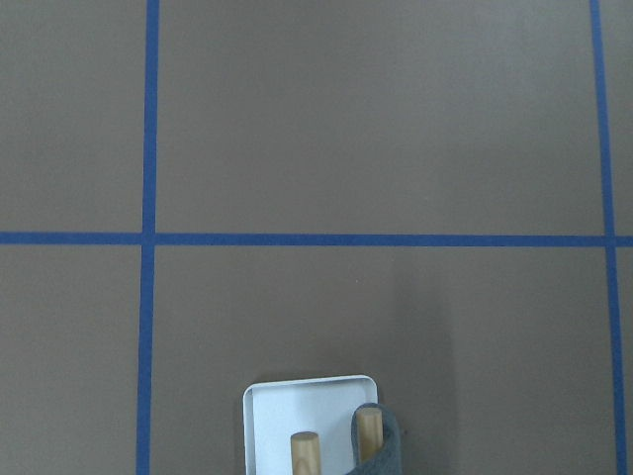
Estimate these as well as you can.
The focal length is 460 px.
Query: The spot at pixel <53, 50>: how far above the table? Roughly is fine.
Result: approx. 0.00 m
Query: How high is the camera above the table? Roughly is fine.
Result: approx. 0.37 m
